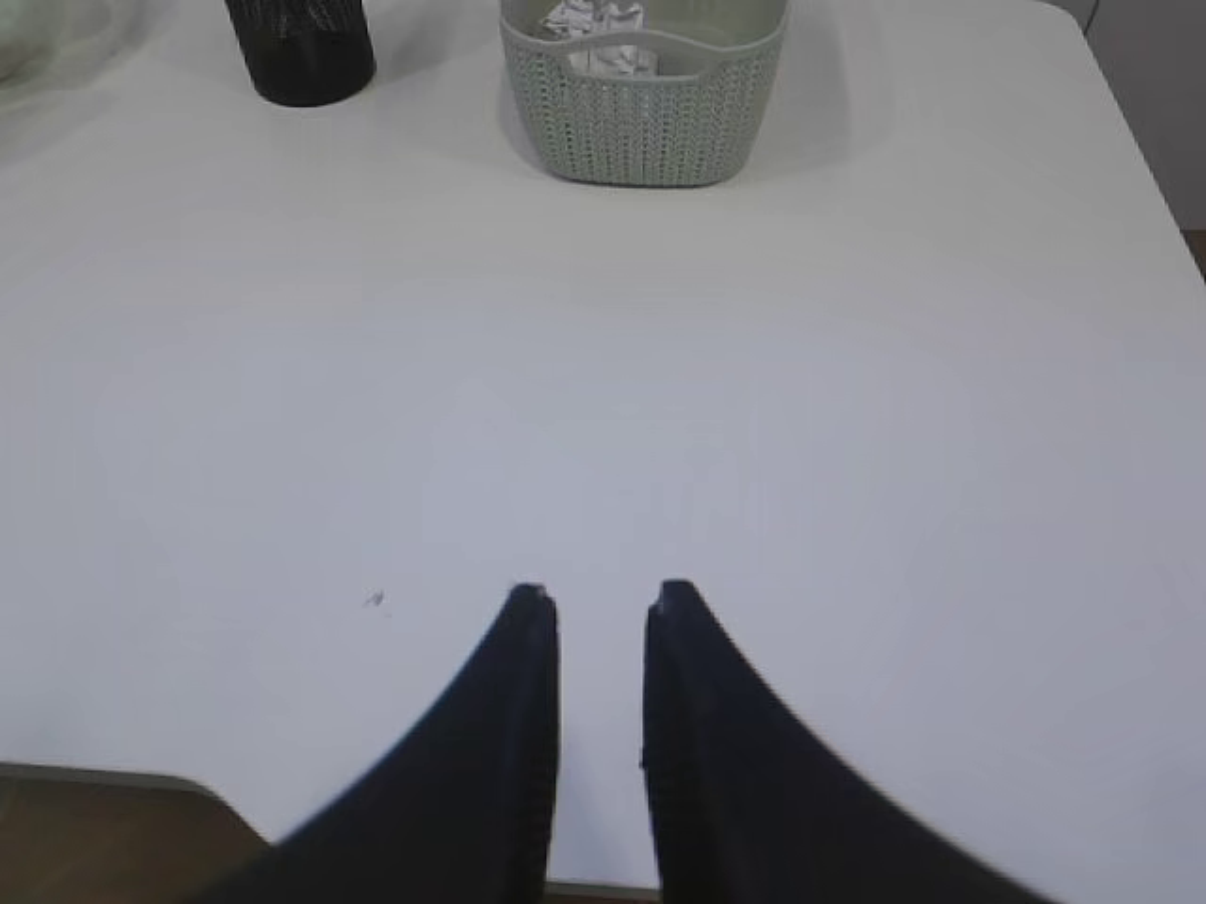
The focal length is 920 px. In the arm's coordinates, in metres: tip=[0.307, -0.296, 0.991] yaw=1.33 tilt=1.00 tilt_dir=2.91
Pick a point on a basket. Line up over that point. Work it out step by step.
Basket: pixel (649, 106)
Where the gripper would land: (595, 860)
Offset right in the image: about 0.032 m
Offset up in the image: about 0.348 m
Image right, in the arm's axes = (cos(yaw), sin(yaw)) = (cos(1.33), sin(1.33)) = (0.238, 0.971)
Image up, in the arm's axes = (-sin(yaw), cos(yaw)) = (-0.971, 0.238)
Move = offset right * image right + offset up * image up = 0.032 * (0.238, 0.971) + 0.348 * (-0.971, 0.238) = (-0.330, 0.114) m
Goal = tip + move = (0.307, -0.296) + (-0.330, 0.114) = (-0.023, -0.182) m
Distance to move = sqrt((-0.330)^2 + 0.114^2) = 0.349 m
Lined up already (within 0.02 m)? 0.349 >= 0.02, so no
